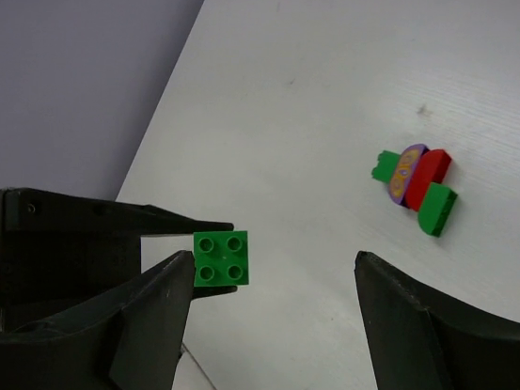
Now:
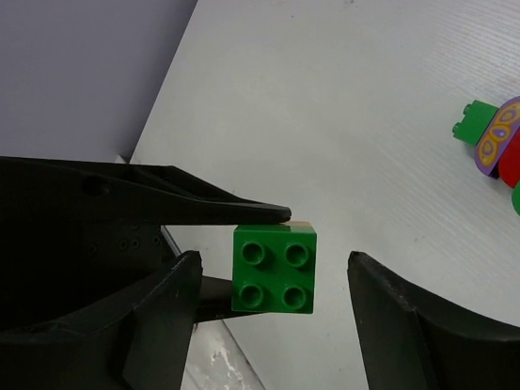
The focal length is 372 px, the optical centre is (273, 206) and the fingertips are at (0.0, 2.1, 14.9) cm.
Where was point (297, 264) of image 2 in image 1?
[235, 250]
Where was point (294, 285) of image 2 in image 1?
[234, 264]
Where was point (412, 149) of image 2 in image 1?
[344, 191]
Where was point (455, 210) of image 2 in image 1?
[381, 236]
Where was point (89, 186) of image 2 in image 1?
[97, 209]
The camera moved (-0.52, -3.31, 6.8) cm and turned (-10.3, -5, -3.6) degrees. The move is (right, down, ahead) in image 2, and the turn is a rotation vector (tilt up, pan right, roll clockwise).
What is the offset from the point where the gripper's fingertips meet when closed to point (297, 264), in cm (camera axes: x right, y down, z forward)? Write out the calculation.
Match in image 1: (235, 250)
Lens distortion: small
With the camera's turn undone = (235, 250) rotated by (10.3, 5, 3.6) degrees = (267, 181)
Shift in y = 181 − 264 = -83 px
Pixels from centre = 181 − 206 = -25 px
Depth = (focal length × move down − pixels from centre × move ahead) ÷ shift = (372 × (-3.31) − (-25) × 6.8) ÷ (-83) = (-1231.32 − (-170)) ÷ (-83) = -1061.32 ÷ (-83) = 12.8 cm
Right of the camera = (x − centre x) × depth ÷ focal length = (297 − 273) × 12.8 ÷ 372 = 0.8 cm
Down from the camera = (y − centre y) × depth ÷ focal length = (264 − 206) × 12.8 ÷ 372 = 2.0 cm
Offset = (right, down, depth) − fingertips = (0.8, 2.0, 12.8) − (0.0, 2.1, 14.9) = (0.8, -0.1, -2.1) cm
Would the fingertips close on that exact spot? maybe
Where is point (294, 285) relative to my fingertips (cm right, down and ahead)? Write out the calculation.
Match in image 1: (234, 264)
Lens distortion: small
With the camera's turn undone = (234, 264) rotated by (10.3, 5, 3.6) degrees = (266, 195)
Shift in y = 195 − 285 = -90 px
Pixels from centre = 195 − 206 = -11 px
Depth = (focal length × move down − pixels from centre × move ahead) ÷ shift = (372 × (-3.31) − (-11) × 6.8) ÷ (-90) = (-1231.32 − (-74.8)) ÷ (-90) = -1156.52 ÷ (-90) = 12.9 cm
Right of the camera = (x − centre x) × depth ÷ focal length = (294 − 273) × 12.9 ÷ 372 = 0.7 cm
Down from the camera = (y − centre y) × depth ÷ focal length = (285 − 206) × 12.9 ÷ 372 = 2.7 cm
Offset = (right, down, depth) − fingertips = (0.7, 2.7, 12.9) − (0.0, 2.1, 14.9) = (0.7, 0.6, -2.0) cm
Would the fingertips close on that exact spot? maybe
